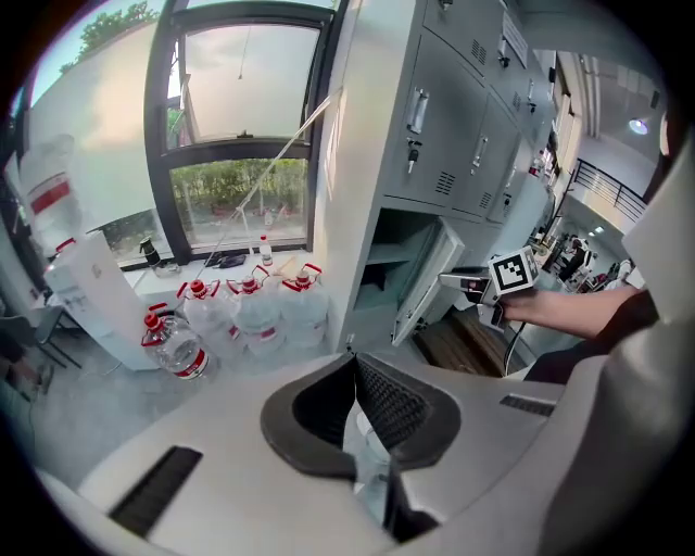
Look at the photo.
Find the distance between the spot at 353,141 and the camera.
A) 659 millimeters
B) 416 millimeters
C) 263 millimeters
B

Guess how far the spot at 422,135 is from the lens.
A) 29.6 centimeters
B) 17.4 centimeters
A

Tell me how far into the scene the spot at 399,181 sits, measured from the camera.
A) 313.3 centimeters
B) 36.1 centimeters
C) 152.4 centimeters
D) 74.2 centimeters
B

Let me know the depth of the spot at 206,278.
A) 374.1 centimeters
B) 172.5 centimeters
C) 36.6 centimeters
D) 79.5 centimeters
D

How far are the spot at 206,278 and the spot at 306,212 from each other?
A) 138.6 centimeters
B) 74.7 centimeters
B

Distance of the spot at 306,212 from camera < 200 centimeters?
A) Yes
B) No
A

